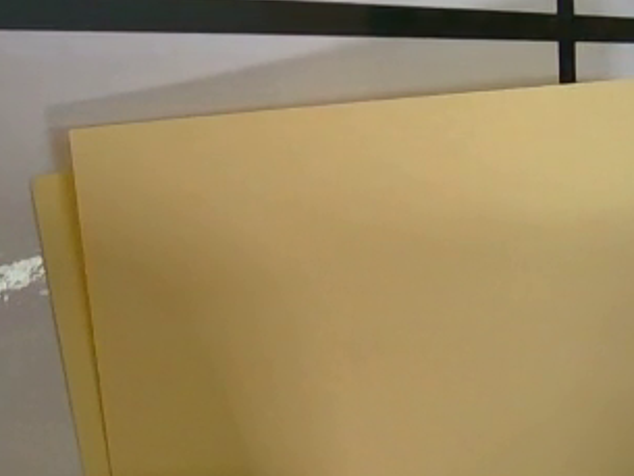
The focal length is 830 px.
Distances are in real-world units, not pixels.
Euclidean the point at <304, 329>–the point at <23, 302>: 33 mm
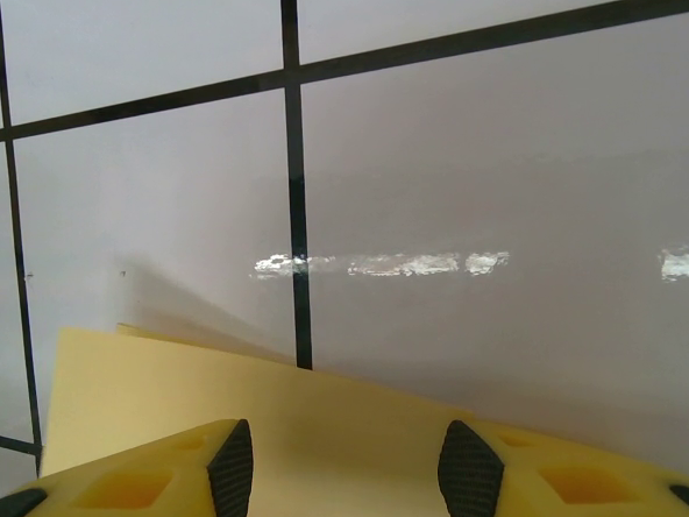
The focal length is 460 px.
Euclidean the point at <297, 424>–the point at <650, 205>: 82 mm
